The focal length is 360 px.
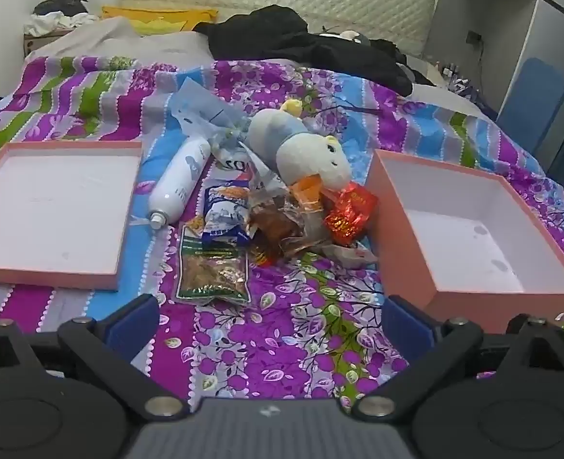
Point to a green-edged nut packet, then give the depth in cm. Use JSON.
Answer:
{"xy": [211, 272], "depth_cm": 47.7}

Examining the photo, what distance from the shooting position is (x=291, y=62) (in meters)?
0.981

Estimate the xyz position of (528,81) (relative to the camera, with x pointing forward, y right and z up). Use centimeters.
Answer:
(154.8, 139.5, 80.7)

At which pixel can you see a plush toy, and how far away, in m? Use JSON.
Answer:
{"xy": [305, 148], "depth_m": 0.583}

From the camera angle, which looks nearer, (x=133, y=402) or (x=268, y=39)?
(x=133, y=402)

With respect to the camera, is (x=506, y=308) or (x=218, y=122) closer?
(x=506, y=308)

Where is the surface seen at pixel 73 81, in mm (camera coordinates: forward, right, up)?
(774, -546, 382)

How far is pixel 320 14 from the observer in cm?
178.6

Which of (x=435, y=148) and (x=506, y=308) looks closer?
(x=506, y=308)

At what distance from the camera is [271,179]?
0.504 m

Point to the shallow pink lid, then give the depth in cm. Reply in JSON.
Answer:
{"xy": [35, 211], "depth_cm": 49.8}

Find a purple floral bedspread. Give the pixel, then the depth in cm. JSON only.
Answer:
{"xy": [272, 346], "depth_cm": 41.9}

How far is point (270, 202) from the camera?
1.688 feet

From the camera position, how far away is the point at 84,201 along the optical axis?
1.781 ft

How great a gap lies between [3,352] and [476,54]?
2590 millimetres

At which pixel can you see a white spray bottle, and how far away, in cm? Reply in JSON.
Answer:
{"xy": [180, 181], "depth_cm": 56.0}

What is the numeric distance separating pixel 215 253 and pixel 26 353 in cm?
44.6

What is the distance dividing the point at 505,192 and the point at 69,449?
0.789 meters

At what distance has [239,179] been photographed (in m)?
0.658

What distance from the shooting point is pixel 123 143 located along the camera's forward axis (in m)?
0.649

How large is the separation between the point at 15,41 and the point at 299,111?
5.554 feet

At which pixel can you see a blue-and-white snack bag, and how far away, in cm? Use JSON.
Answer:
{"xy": [226, 211], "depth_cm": 52.9}

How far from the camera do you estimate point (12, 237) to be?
445 millimetres
